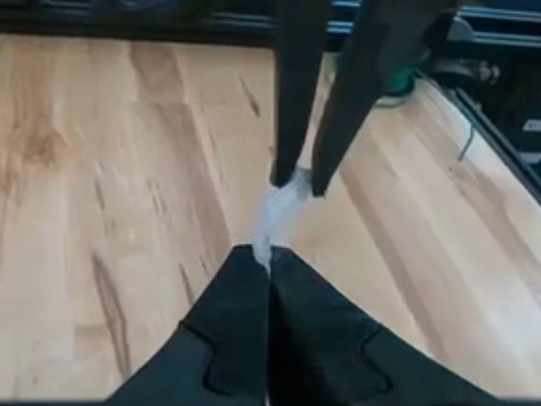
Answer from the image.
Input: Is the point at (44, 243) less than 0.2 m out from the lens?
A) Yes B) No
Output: B) No
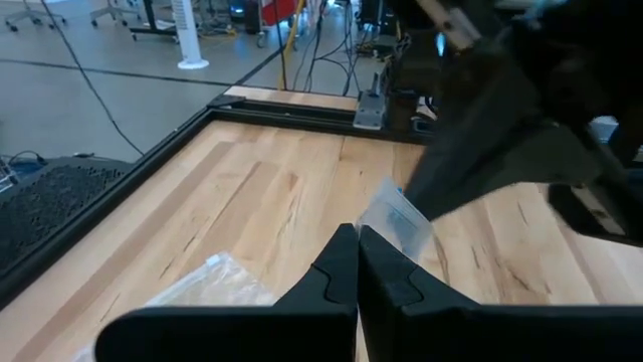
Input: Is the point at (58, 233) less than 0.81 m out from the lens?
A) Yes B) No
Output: A) Yes
